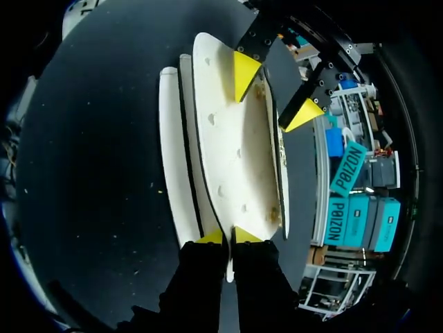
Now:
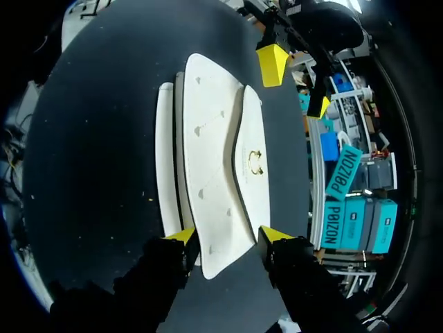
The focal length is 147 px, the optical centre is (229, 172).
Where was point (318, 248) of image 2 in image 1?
[321, 245]
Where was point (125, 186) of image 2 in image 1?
[130, 179]
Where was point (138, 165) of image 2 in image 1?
[145, 155]
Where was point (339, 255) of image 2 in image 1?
[340, 252]
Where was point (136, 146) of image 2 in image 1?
[144, 134]
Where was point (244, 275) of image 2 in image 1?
hidden
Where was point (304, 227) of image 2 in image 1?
[310, 222]
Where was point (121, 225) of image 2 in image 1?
[126, 222]
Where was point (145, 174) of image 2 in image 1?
[153, 165]
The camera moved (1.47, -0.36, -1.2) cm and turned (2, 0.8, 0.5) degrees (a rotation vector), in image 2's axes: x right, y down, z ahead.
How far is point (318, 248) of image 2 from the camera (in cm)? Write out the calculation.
Match in image 1: (321, 245)
Lens distortion: too large to triangulate
Depth: about 79.4 cm
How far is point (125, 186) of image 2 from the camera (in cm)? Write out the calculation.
Match in image 1: (130, 179)
Lens distortion: too large to triangulate
Depth: about 11.5 cm
